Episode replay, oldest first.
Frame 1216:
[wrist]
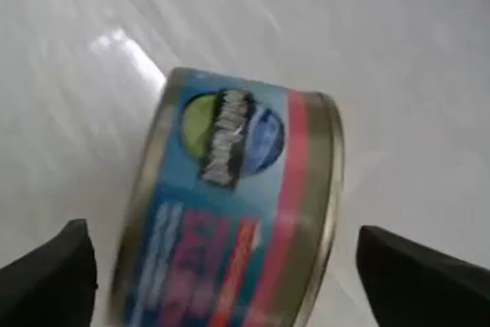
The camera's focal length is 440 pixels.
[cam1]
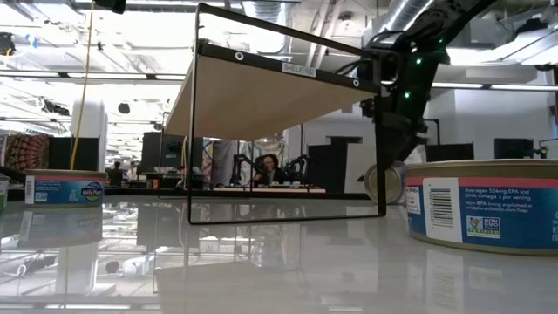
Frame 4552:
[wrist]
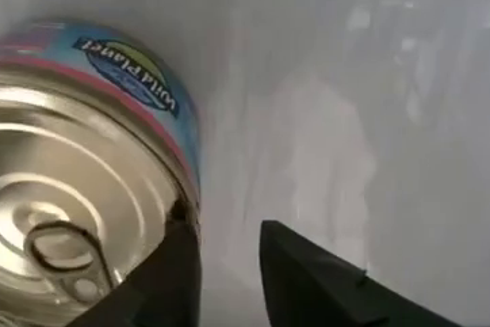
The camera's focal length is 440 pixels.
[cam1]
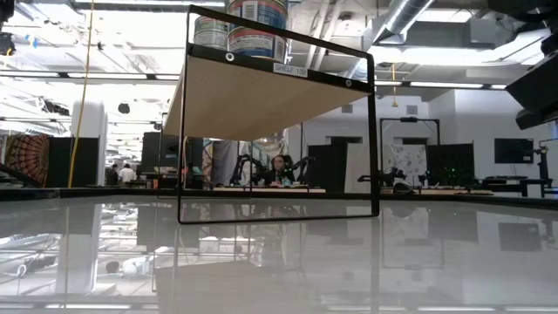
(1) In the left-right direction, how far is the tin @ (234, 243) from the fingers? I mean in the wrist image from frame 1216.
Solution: Left: 0.002 metres.
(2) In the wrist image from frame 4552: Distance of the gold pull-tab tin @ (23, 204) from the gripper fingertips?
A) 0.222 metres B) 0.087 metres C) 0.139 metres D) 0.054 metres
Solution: D) 0.054 metres
